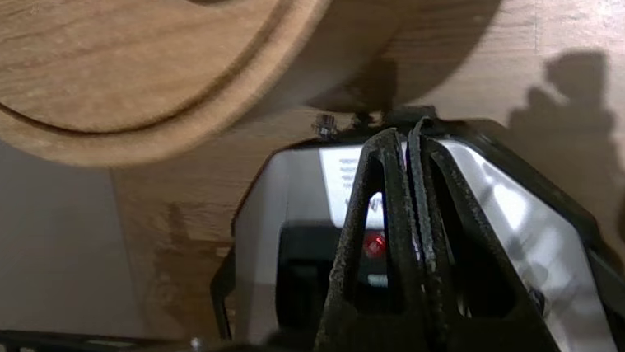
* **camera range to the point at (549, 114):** 30.5 inches
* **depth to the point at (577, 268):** 22.8 inches
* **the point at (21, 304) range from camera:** 39.9 inches
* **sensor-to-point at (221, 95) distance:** 11.2 inches
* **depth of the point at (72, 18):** 12.2 inches
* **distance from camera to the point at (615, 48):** 27.9 inches
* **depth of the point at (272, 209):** 29.5 inches
